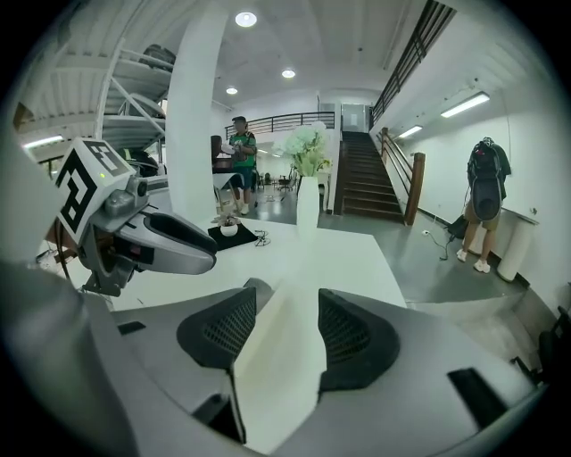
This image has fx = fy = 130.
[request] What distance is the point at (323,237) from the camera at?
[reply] 49.0 cm.
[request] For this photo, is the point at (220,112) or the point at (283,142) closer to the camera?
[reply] The point at (283,142).
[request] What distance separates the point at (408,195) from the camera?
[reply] 206.9 cm.
